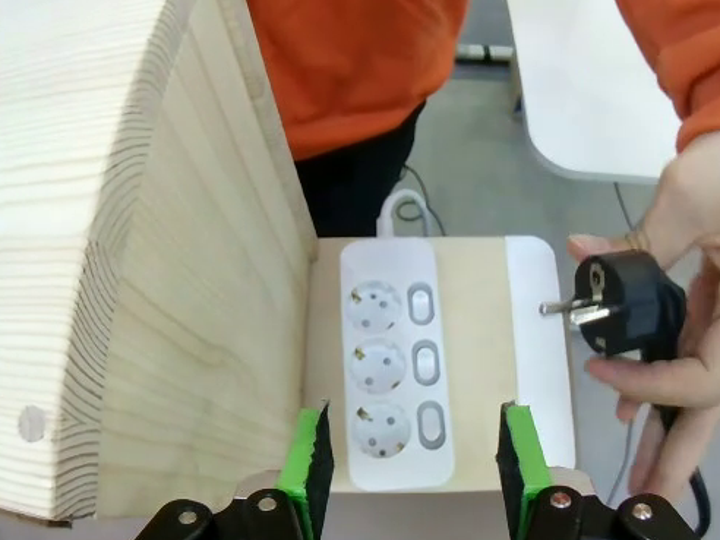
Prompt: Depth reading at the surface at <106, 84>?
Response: 5.1 inches

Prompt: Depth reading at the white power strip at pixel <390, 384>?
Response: 13.6 inches

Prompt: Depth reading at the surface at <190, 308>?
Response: 6.9 inches

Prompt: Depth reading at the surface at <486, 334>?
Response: 15.4 inches

